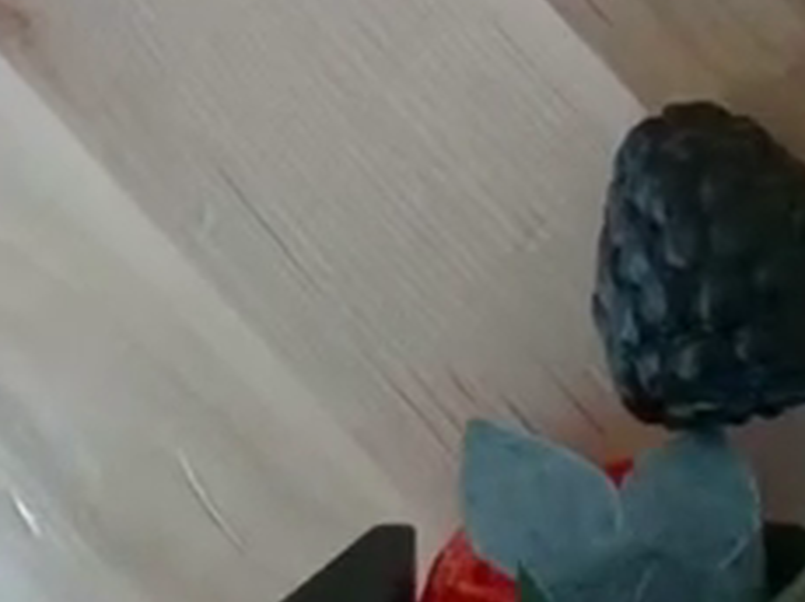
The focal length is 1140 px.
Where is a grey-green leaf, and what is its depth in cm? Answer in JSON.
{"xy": [537, 488], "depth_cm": 8.6}
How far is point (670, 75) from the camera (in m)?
0.108
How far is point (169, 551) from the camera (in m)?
0.129
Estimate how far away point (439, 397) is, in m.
0.119
